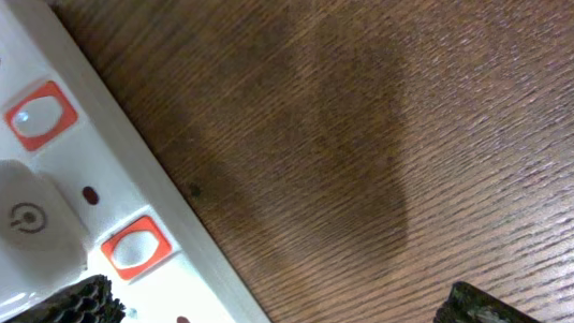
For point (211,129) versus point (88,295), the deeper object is point (211,129).
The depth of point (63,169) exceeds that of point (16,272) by 2.5 centimetres.
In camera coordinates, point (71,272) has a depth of 10.0 centimetres.
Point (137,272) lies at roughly 11.8 centimetres from the camera.
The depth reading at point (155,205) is 11.7 centimetres.
